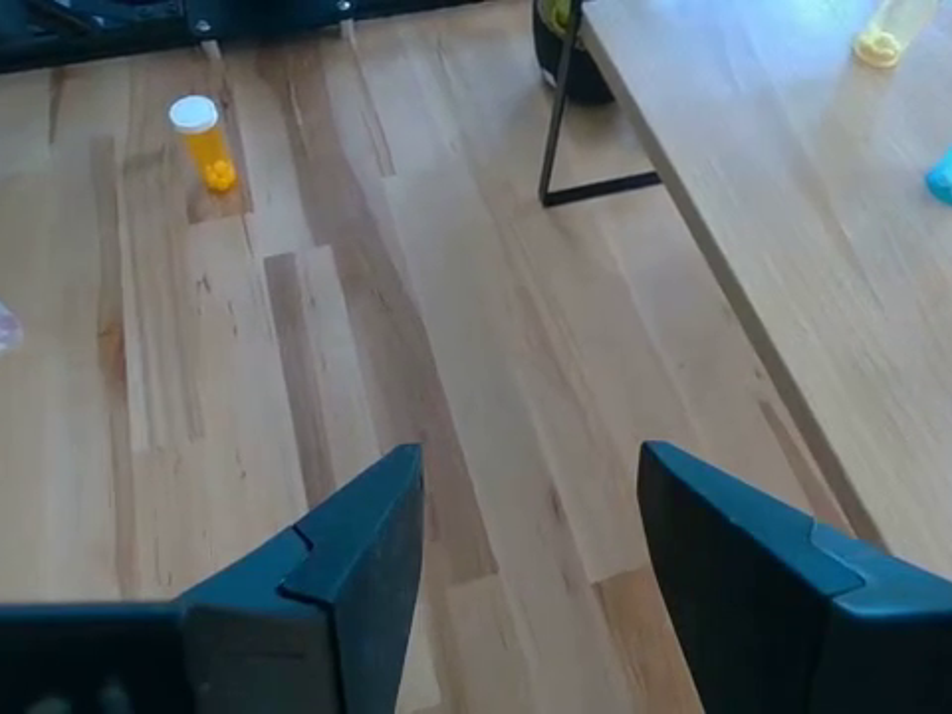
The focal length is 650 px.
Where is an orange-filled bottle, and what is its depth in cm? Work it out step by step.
Pixel: (193, 112)
Edges: (185, 98), (230, 186)
Span in pixels = √((230 − 185)² + (186 − 98)²) = 99 px
Physical span ≈ 6.3 cm
Distance from the camera = focal length × physical span / span in pixels = 650 × 6.3 / 99 = 41.4 cm
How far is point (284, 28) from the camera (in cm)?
49.8
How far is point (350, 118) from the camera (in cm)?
47.6
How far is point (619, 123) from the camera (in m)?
0.485
